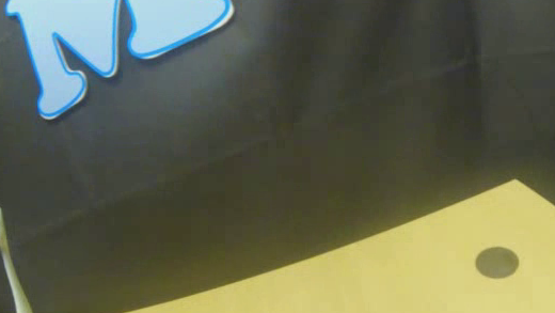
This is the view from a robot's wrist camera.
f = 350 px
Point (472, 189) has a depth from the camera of 0.503 m.
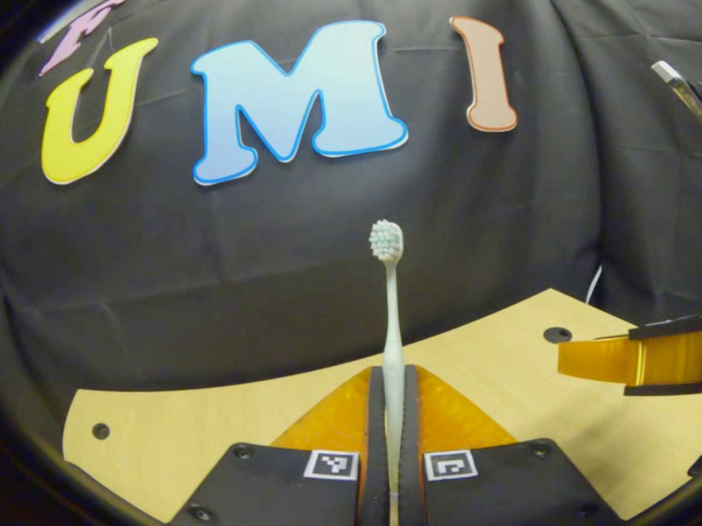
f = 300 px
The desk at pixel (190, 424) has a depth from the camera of 0.389 m.
